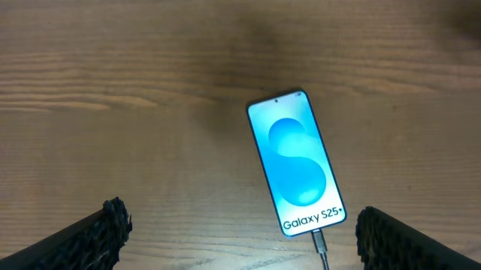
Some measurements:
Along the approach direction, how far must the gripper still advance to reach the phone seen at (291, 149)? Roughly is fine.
0.17 meters.
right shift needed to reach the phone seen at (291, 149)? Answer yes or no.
Yes.
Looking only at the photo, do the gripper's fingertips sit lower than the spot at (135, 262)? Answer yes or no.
No.
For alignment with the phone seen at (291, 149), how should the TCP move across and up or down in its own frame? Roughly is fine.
Right: 0.06 meters; down: 0.07 meters.
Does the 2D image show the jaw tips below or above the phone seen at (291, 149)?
Below.
